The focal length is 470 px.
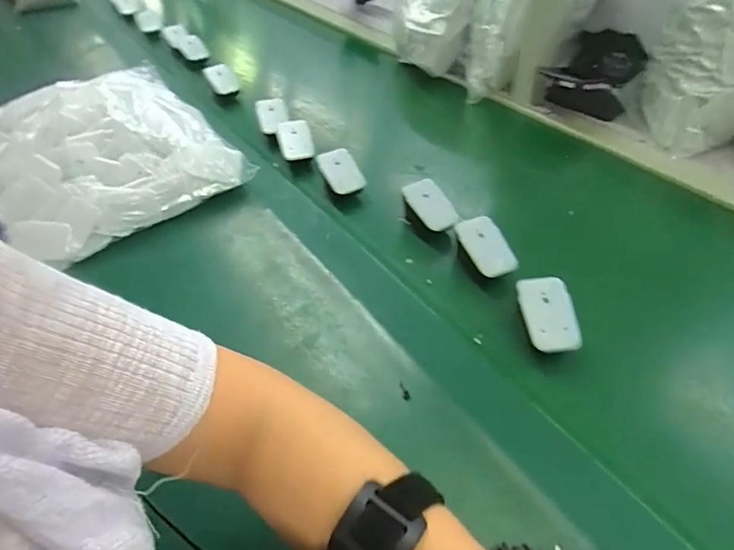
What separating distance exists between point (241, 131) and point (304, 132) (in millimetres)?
108

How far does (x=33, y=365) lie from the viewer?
0.19m

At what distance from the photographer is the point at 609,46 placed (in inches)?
29.14

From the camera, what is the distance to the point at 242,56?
1186 mm

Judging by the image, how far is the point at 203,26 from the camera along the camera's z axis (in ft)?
3.98

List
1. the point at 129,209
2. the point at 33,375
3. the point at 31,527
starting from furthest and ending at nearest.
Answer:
the point at 129,209 > the point at 33,375 > the point at 31,527

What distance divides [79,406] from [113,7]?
3.589 ft

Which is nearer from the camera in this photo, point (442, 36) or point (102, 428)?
point (102, 428)

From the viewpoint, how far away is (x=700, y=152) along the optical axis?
587mm

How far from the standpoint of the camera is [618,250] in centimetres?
70.5

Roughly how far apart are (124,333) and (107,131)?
1.436 feet

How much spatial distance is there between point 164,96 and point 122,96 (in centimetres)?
4.7

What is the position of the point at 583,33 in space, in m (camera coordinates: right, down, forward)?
(0.329, -0.367, 0.714)

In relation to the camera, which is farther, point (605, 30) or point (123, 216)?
point (605, 30)

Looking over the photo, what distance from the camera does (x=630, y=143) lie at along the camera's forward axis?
0.64 m

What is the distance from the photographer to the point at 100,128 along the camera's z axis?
22.78 inches

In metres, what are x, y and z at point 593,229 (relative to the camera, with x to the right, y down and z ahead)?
(0.340, -0.068, 0.708)

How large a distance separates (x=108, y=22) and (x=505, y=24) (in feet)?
2.81

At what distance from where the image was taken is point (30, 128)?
56.5 centimetres

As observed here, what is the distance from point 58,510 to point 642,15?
0.90m

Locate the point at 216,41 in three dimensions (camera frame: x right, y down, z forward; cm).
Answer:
(-38.7, -60.3, 121.5)

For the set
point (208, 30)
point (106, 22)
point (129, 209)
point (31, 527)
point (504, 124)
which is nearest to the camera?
point (31, 527)

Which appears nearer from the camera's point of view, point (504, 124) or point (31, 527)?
point (31, 527)
